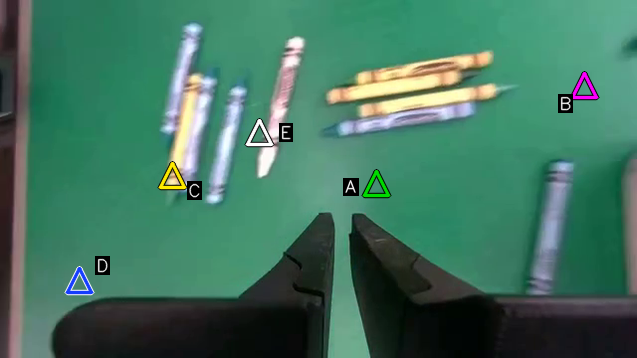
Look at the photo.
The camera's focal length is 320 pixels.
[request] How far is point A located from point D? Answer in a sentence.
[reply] They're about 0.220 m apart.
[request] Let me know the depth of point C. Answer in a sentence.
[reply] Point C sits about 0.215 m away.
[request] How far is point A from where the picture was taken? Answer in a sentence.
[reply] It's about 0.199 m away.
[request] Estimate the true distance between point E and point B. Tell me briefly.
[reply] roughly 0.197 m
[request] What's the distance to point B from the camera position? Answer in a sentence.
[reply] Its depth is about 0.185 m.
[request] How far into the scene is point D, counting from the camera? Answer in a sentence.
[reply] The camera is 0.228 m from point D.
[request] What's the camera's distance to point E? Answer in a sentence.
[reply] The camera is 0.215 m from point E.
